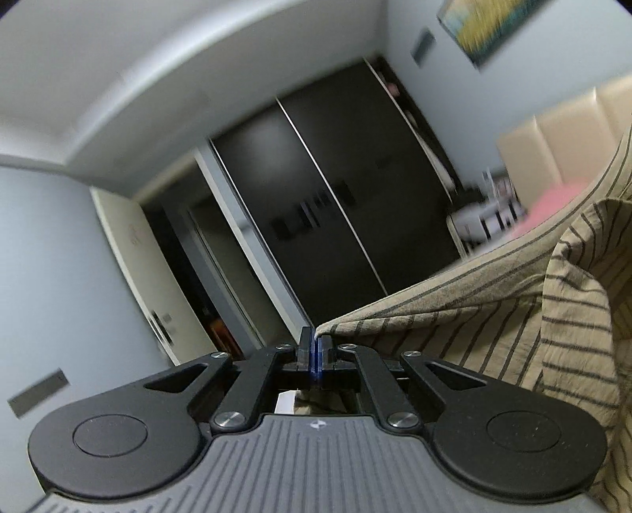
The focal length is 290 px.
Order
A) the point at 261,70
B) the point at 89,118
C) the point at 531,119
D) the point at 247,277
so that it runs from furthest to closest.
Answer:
1. the point at 247,277
2. the point at 261,70
3. the point at 89,118
4. the point at 531,119

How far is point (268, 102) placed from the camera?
2.225m

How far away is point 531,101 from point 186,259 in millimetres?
3496

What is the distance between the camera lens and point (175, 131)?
6.434ft

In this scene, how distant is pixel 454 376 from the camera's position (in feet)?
0.258

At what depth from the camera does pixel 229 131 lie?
87.85 inches

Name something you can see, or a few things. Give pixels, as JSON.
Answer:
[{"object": "garment", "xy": [474, 316]}]

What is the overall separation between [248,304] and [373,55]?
304.9 centimetres

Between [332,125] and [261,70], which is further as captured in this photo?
[332,125]

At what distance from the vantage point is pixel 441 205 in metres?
2.143

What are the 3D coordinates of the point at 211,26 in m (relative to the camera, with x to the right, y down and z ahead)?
(-0.698, -1.464, 1.293)

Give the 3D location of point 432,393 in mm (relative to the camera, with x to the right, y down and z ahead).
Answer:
(29, 35, 69)

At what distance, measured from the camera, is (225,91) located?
6.126 feet

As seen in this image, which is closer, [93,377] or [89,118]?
[93,377]

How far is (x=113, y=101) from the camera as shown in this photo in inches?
51.95

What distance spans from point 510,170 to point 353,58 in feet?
5.638

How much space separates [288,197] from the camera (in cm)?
224.0

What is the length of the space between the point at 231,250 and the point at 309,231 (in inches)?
62.86
